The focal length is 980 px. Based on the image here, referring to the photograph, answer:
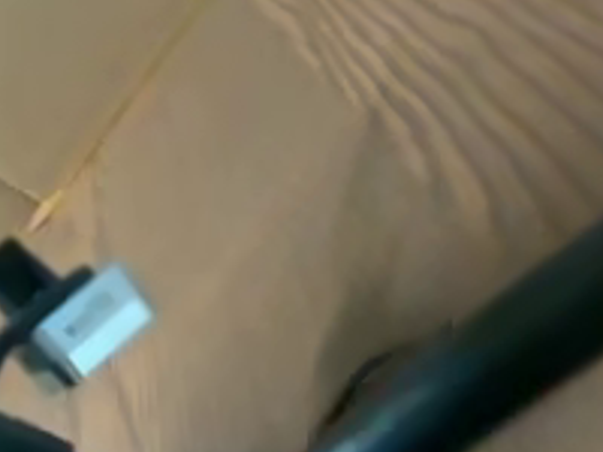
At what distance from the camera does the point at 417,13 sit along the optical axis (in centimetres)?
48.7

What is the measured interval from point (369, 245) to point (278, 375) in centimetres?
6.3

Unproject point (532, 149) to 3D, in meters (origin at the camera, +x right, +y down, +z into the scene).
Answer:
(0.074, -0.025, 0.359)

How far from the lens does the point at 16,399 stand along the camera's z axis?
2.110ft

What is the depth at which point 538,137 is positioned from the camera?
14.13 inches

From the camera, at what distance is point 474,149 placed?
1.268 feet

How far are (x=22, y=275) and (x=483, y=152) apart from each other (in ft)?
0.56

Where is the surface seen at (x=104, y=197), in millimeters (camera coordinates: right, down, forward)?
(-151, -23, 744)

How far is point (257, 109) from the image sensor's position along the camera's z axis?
1.913ft

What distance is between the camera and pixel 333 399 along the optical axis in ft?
1.20

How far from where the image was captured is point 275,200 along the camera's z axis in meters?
0.50

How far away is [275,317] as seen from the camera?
1.410ft

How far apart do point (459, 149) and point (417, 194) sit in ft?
0.07

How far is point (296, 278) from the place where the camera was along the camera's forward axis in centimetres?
43.6

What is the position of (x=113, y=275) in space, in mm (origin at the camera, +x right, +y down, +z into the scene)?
(-62, 16, 320)
